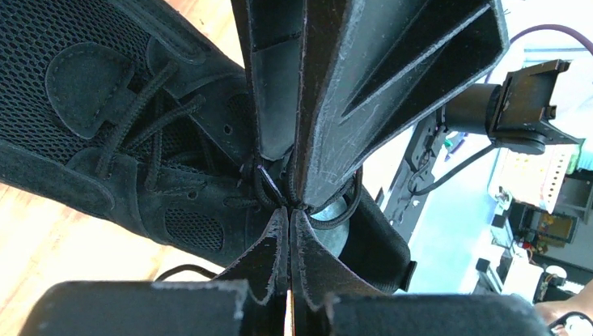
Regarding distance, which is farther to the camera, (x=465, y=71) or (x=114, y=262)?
(x=114, y=262)

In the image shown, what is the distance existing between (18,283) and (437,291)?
619 mm

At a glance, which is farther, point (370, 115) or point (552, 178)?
point (552, 178)

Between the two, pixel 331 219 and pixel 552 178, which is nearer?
pixel 331 219

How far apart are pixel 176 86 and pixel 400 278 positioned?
165mm

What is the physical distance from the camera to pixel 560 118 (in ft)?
1.099

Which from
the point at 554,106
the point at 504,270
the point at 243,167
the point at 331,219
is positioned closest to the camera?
the point at 243,167

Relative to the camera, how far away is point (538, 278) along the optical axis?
0.949 metres

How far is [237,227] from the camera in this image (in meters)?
0.145

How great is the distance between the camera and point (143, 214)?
12.9 centimetres

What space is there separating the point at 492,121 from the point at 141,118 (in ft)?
1.309

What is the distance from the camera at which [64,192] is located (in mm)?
117

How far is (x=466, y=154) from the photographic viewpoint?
1.891ft

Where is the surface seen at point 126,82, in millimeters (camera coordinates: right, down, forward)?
(-56, -28, 115)

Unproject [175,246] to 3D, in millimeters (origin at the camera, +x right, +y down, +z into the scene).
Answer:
(-50, 33, 144)

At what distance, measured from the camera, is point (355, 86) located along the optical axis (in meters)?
0.098

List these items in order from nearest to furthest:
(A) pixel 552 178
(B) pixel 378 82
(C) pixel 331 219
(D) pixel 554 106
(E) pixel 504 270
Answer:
(B) pixel 378 82 < (C) pixel 331 219 < (D) pixel 554 106 < (A) pixel 552 178 < (E) pixel 504 270

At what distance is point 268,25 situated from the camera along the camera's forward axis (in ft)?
0.370

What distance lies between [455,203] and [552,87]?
0.282m

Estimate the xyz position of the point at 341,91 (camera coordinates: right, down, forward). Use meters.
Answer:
(0.012, -0.020, 0.094)

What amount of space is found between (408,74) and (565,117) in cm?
31.2

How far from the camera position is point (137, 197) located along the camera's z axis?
0.406 ft

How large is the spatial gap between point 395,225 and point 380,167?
0.094m
